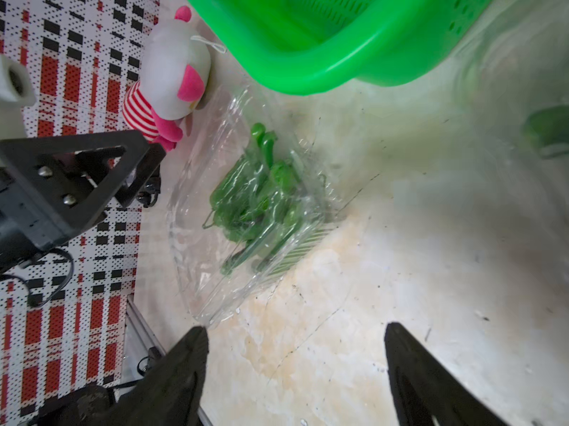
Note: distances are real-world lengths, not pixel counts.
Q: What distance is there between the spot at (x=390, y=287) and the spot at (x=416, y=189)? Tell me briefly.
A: Just about 6.5 centimetres.
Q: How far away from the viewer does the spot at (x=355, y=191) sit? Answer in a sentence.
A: The depth is 18.4 centimetres.
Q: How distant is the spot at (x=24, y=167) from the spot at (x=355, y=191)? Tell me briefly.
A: 22.6 centimetres or so.
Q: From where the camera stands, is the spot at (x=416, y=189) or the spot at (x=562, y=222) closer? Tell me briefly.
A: The spot at (x=562, y=222), it seems.
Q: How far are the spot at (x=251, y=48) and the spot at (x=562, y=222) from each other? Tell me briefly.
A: Roughly 17.2 centimetres.
